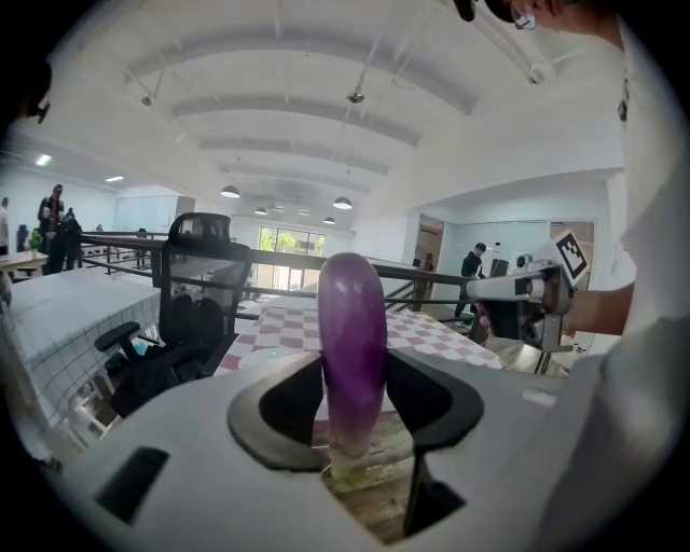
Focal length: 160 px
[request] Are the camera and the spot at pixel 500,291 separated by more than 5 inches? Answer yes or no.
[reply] Yes
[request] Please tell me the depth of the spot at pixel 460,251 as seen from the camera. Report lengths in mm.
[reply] 3657 millimeters
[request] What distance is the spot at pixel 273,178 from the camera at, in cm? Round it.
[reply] 447 centimeters
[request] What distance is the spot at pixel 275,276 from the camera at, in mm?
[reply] 5822 millimeters
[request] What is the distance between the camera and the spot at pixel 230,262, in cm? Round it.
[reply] 67 centimeters
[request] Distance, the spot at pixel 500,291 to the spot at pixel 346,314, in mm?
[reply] 198 millimeters
